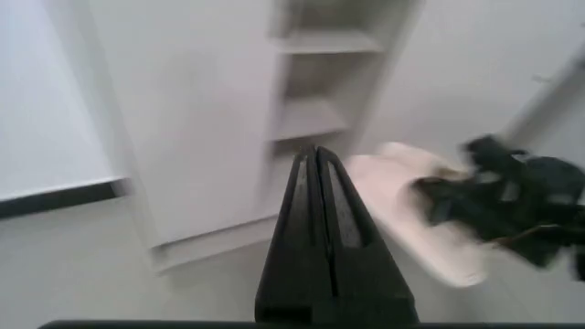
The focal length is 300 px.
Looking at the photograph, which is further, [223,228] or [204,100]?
[223,228]

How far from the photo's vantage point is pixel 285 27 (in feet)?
1.505

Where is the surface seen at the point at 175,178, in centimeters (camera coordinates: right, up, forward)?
(-20.1, -1.7, 52.2)

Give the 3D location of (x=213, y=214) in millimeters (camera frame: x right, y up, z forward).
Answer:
(-164, -96, 633)

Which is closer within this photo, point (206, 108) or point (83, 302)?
point (206, 108)

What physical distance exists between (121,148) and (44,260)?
62.6 centimetres

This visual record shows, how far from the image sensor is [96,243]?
814mm

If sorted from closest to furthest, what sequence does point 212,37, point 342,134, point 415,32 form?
point 212,37, point 415,32, point 342,134

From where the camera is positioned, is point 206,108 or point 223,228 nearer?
point 206,108

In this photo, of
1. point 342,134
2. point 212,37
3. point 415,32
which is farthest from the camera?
point 342,134

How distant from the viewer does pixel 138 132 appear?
0.435 m

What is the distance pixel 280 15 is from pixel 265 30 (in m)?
0.031

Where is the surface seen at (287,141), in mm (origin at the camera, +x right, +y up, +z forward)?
(-7, 57, 611)

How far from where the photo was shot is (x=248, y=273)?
2.769ft

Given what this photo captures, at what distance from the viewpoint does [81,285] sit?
2.584 feet

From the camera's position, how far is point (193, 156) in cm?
51.3

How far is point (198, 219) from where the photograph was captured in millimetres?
621

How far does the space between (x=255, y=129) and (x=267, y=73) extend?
107mm

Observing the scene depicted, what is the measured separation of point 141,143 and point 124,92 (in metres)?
0.085

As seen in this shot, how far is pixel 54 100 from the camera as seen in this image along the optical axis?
0.590 m

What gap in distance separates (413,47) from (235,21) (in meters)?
0.328

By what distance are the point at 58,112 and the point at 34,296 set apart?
0.513 metres

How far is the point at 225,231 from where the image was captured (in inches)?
27.16
